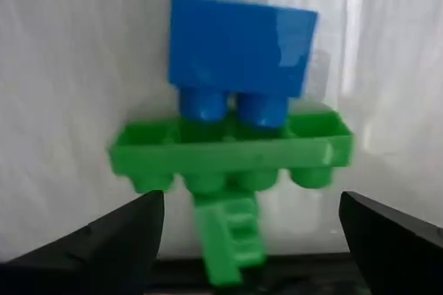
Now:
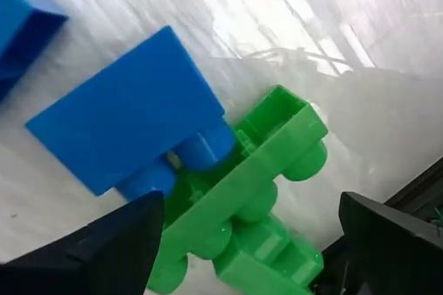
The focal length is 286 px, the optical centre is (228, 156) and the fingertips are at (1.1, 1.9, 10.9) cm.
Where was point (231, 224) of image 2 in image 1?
[226, 180]
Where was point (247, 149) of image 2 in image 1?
[289, 134]
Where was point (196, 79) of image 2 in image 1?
[301, 65]
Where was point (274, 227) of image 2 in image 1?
[254, 205]
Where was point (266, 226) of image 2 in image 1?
[250, 200]
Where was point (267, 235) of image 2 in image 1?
[245, 207]
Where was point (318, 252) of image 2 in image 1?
[264, 252]
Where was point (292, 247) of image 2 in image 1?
[255, 228]
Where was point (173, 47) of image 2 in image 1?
[308, 33]
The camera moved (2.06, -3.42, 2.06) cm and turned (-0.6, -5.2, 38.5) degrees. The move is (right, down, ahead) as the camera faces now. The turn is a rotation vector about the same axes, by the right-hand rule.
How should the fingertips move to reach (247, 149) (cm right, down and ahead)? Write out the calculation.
In image 1: (289, 134)
Lens distortion: small
With the camera's turn undone = (289, 134) rotated by (0.6, 5.2, -38.5) degrees = (286, 88)
Disparity in y = 88 - 149 = -61 px
Pixels from centre = 88 - 156 = -68 px
Depth = (focal length · move down - pixels from centre · move ahead) / disparity = (286 · (-3.42) - (-68) · 2.06) / (-61) = (-978.12 - (-140.08)) / (-61) = -838.04 / (-61) = 13.7 cm
Right of the camera = (x - centre x) · depth / focal length = (247 - 228) · 13.7 / 286 = 0.9 cm
Down from the camera = (y - centre y) · depth / focal length = (149 - 156) · 13.7 / 286 = -0.3 cm
From the fingertips = (right, down, depth) - fingertips = (0.9, -0.3, 13.7) - (1.1, 1.9, 10.9) = (-0.2, -2.2, 2.8) cm
Would closing now pinch that exact spot? no
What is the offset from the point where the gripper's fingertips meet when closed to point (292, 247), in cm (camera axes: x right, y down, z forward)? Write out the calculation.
In image 1: (255, 228)
Lens distortion: small
With the camera's turn undone = (255, 228) rotated by (0.6, 5.2, -38.5) degrees = (318, 185)
Disparity in y = 185 - 247 = -62 px
Pixels from centre = 185 - 156 = 29 px
Depth = (focal length · move down - pixels from centre · move ahead) / disparity = (286 · (-3.42) - 29 · 2.06) / (-62) = (-978.12 - 59.74) / (-62) = -1037.86 / (-62) = 16.7 cm
Right of the camera = (x - centre x) · depth / focal length = (292 - 228) · 16.7 / 286 = 3.7 cm
Down from the camera = (y - centre y) · depth / focal length = (247 - 156) · 16.7 / 286 = 5.3 cm
From the fingertips = (right, down, depth) - fingertips = (3.7, 5.3, 16.7) - (1.1, 1.9, 10.9) = (2.6, 3.4, 5.8) cm
Would closing now pinch that exact spot? no
